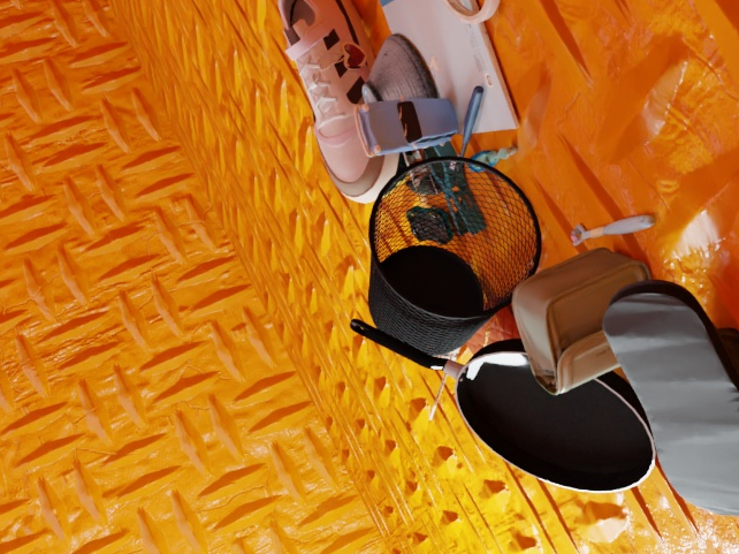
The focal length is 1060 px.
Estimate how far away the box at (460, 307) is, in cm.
138.4
